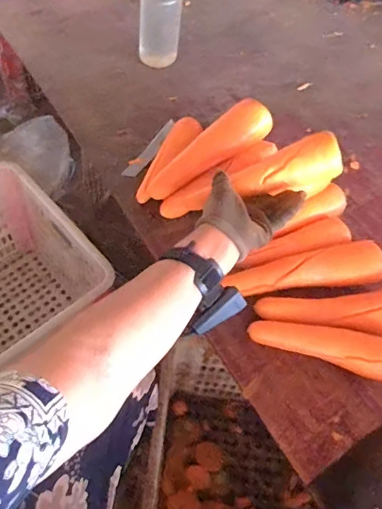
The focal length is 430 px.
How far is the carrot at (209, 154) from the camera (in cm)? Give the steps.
Edge pixels: (147, 189), (271, 114)
Real span ≈ 23.0 cm
Span in pixels = √((271 - 147)² + (189 - 114)²) = 145 px
Distance = focal length × real span / span in pixels = 430 × 23.0 / 145 = 68.2 cm
